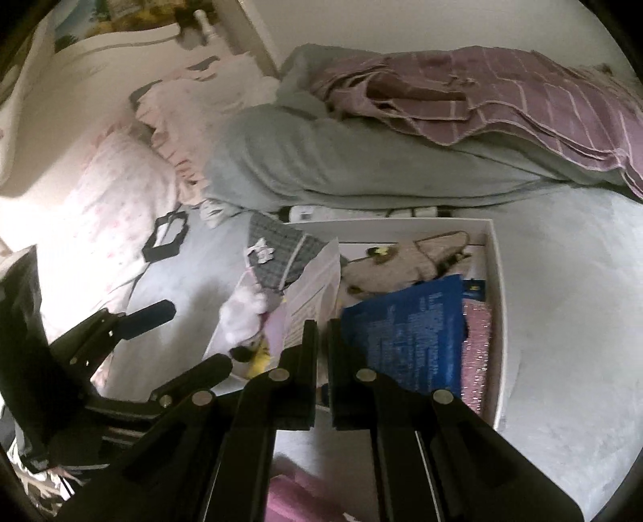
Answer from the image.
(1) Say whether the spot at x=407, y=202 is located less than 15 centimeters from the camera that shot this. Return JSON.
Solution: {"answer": false}
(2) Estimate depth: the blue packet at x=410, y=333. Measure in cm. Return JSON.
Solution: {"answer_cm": 16.4}
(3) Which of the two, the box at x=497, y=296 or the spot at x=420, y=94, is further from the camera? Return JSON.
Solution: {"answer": "spot at x=420, y=94"}
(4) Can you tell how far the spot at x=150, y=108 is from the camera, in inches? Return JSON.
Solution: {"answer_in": 18.9}
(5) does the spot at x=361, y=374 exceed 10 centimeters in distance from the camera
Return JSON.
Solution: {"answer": false}
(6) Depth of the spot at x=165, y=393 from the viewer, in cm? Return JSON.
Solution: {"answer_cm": 9.7}
